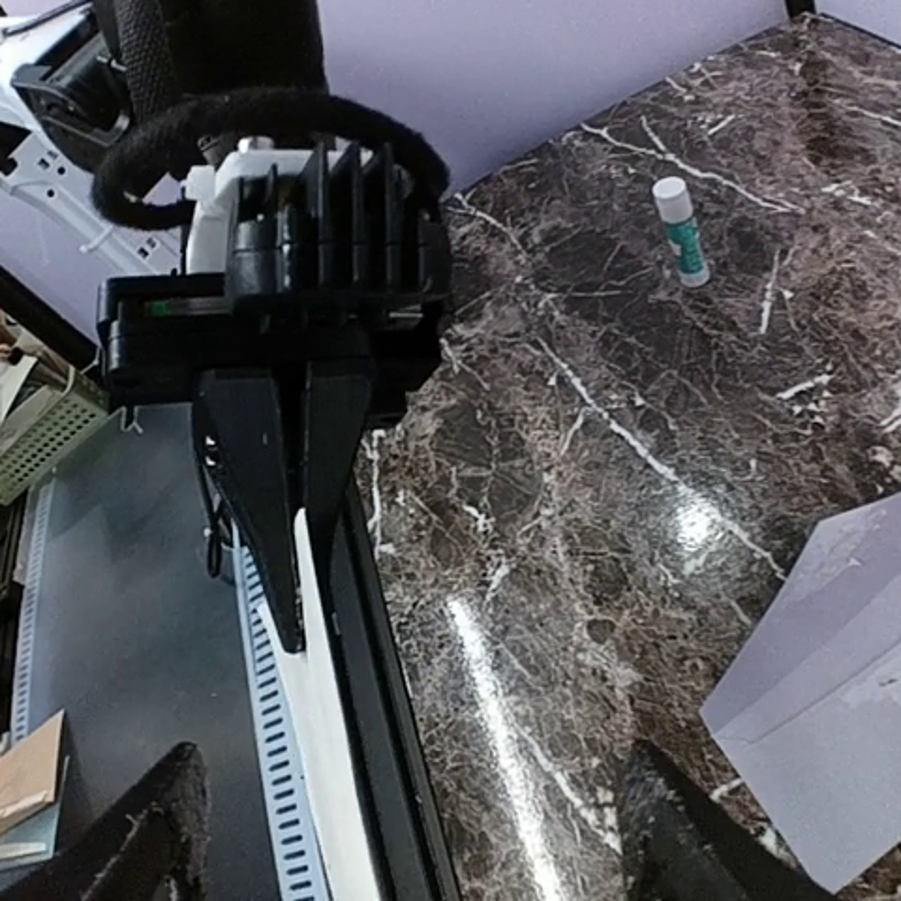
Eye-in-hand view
To put a marker next to the green label near (684, 233) on the side nearest the grey envelope near (871, 689), should it go on the left or right of the green label near (684, 233) in the photo?
=> Right
If the camera may only move in a straight line, which of the green label near (684, 233) or the grey envelope near (871, 689) is the shorter trip to bump?
=> The grey envelope
Which way should the wrist camera pan, right or left, to push the green label near (684, 233) out of the image soonest?
=> Left
